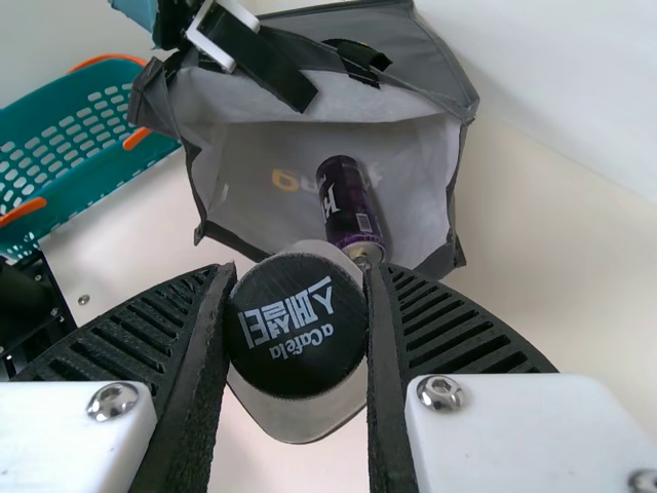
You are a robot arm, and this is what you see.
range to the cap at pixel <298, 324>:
10.3cm
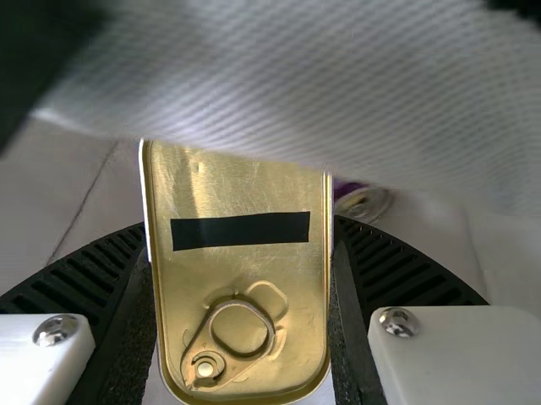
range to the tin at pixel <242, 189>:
9.8cm
